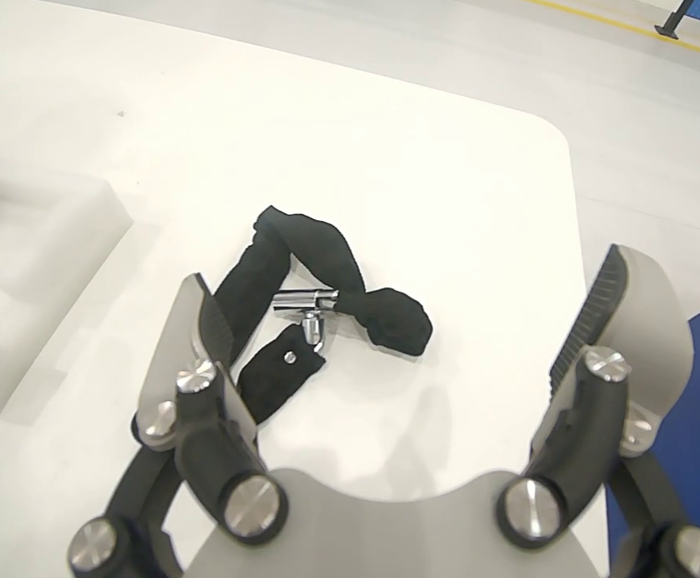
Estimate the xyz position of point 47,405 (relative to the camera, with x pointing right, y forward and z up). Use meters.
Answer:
(-0.188, 0.245, -0.073)

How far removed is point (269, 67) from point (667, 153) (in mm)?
1848

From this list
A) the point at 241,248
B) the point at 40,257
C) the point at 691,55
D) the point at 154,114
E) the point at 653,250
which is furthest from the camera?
the point at 691,55

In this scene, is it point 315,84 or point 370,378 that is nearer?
point 370,378

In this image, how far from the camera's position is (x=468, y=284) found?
308mm

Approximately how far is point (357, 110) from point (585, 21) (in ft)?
8.981

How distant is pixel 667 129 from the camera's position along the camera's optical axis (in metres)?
1.547

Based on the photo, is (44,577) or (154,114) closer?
(44,577)

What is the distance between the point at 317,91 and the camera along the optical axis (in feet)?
1.387

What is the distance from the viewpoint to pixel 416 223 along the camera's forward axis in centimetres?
33.7

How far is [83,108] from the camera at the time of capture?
381 mm

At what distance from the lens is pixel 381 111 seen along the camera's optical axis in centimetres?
41.4

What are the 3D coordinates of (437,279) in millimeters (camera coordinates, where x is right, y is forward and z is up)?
(75, 309, 9)

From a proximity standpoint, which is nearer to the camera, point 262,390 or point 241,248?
point 262,390

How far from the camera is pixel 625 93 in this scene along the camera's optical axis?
168.1 cm

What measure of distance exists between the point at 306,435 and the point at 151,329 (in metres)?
0.131

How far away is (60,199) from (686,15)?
134.65 inches

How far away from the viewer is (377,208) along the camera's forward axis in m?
0.342

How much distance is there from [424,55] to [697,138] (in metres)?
1.378

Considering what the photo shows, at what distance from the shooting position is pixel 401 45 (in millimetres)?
1733

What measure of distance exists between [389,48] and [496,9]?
947 millimetres

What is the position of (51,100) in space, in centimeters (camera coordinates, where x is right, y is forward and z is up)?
(-31.8, 38.4, 19.7)

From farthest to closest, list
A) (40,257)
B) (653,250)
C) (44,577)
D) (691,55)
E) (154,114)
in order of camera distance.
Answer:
(691,55) → (653,250) → (154,114) → (40,257) → (44,577)
